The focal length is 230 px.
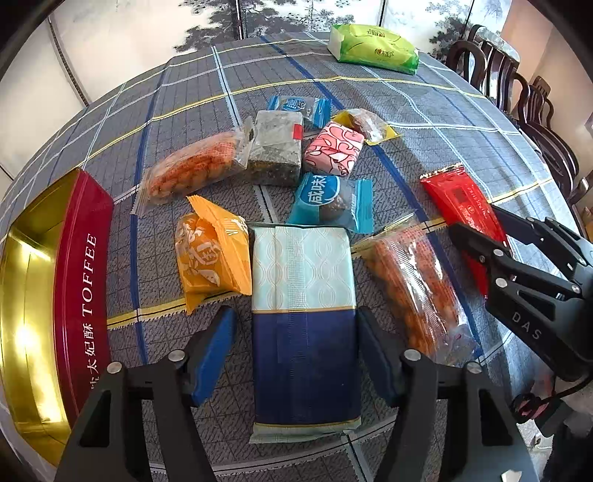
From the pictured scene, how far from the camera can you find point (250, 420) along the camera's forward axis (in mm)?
100

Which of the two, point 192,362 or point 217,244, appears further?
point 217,244

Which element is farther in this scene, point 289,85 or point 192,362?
point 289,85

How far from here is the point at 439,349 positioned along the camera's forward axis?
10.1 cm

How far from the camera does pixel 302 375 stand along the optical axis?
98 mm

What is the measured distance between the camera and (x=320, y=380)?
0.320 feet

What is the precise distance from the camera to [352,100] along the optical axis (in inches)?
8.05

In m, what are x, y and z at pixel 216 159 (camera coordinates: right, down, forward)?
(-0.049, -0.058, 0.128)

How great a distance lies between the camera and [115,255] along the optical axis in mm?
137

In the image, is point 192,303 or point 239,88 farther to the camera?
point 239,88

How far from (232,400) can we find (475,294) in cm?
17.7

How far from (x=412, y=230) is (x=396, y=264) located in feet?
0.09

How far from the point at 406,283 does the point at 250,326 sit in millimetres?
89

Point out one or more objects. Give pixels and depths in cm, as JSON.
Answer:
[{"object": "blue candy", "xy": [329, 199], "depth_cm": 12.3}, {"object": "yellow-edged snack", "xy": [364, 124], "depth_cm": 15.6}, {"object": "orange pack", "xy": [211, 251], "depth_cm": 9.9}, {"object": "grey pack", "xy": [277, 149], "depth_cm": 13.7}, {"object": "pink patterned pack", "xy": [334, 149], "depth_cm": 13.8}, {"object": "small blue packet", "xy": [300, 105], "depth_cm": 16.8}]

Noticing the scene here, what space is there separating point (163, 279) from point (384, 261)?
5.34 inches

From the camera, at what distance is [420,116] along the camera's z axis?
0.20 meters

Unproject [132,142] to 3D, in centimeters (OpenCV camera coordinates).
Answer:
(-18.3, -12.4, 18.6)

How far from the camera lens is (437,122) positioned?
202mm
